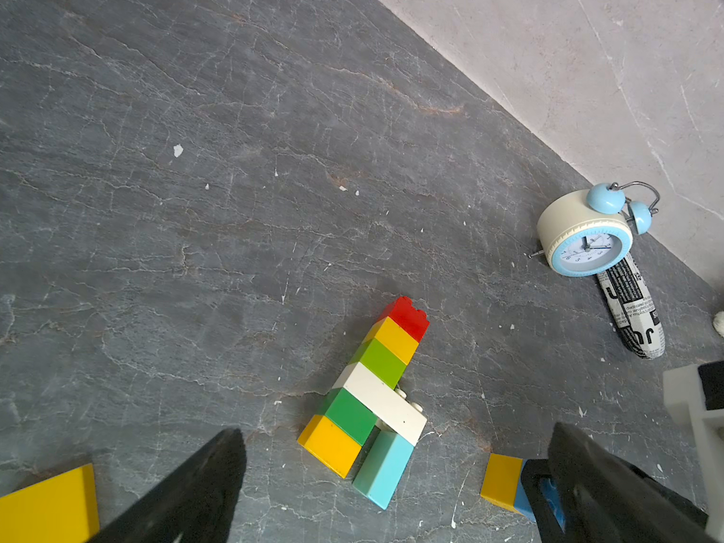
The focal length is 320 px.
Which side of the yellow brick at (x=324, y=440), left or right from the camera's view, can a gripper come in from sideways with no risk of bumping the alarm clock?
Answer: left
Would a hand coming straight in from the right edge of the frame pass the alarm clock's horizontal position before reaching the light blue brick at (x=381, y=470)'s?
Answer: yes
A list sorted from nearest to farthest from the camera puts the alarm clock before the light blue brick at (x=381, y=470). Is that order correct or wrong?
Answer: wrong
